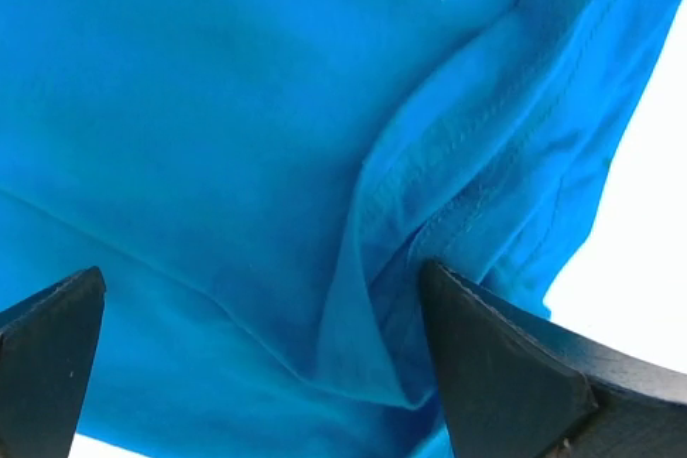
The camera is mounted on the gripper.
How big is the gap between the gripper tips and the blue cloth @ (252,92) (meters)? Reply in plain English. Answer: About 0.050 metres straight-line.
